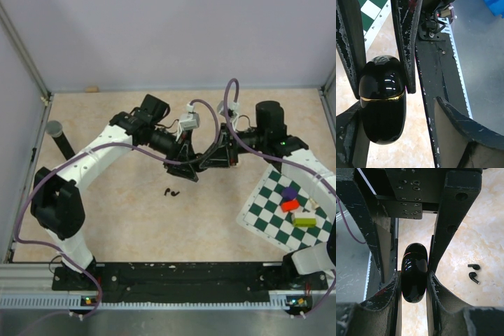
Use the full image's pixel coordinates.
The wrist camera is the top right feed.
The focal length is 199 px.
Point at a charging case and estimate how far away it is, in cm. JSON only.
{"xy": [382, 112], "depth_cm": 9.6}
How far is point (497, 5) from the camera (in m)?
0.633
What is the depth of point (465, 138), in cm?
7.4
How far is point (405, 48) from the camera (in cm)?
9.8
